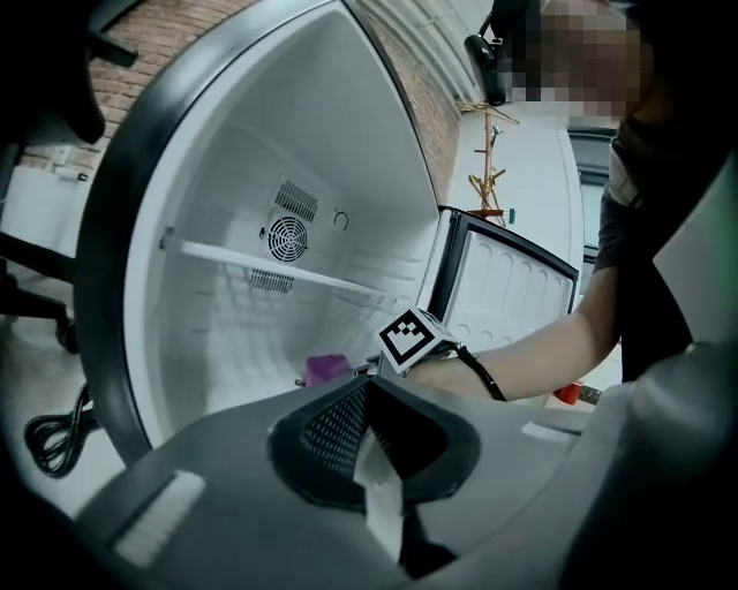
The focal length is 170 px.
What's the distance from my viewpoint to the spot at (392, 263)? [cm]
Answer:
37.3 cm
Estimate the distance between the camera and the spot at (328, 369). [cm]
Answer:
28.8 cm
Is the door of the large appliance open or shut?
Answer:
The door is open, showing the inside.
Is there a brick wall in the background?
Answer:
Yes, there is.
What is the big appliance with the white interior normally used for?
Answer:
It is a fridge, normally used for keeping food and drinks cold.
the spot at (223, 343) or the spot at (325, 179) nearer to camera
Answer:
the spot at (223, 343)
